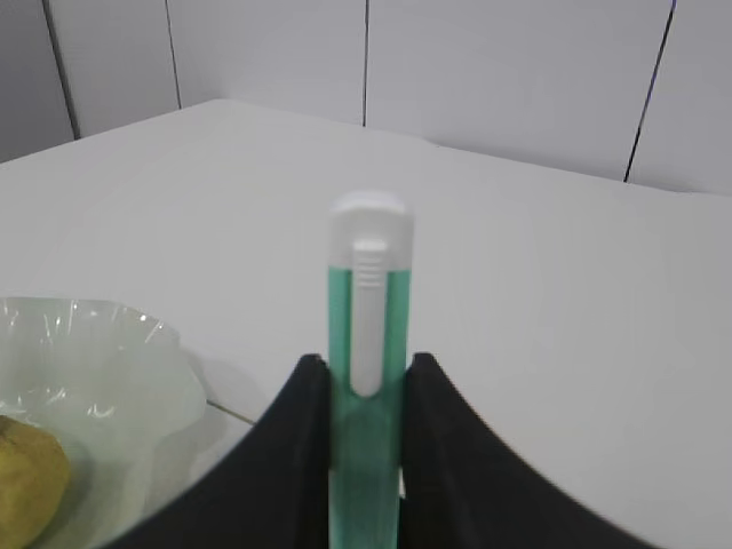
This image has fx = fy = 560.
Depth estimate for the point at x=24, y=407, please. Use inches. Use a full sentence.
The photo places the point at x=24, y=407 at a depth of 14.0 inches.

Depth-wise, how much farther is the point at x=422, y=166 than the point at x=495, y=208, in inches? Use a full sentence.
Subtracting the depth of the point at x=495, y=208 from that of the point at x=422, y=166 gives 4.6 inches.

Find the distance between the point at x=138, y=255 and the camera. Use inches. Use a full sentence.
The distance between the lens and the point at x=138, y=255 is 21.2 inches.

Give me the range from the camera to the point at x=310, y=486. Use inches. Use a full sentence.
The point at x=310, y=486 is at a depth of 3.3 inches.

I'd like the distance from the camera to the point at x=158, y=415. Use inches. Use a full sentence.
The camera sees the point at x=158, y=415 at a depth of 12.6 inches.

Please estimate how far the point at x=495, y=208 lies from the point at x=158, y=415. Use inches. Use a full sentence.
In the real scene, the point at x=495, y=208 and the point at x=158, y=415 are separated by 17.5 inches, point to point.

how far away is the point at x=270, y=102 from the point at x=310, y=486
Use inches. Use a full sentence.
The 3D distance between the point at x=310, y=486 and the point at x=270, y=102 comes to 38.8 inches.

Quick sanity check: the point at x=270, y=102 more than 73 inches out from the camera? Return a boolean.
false

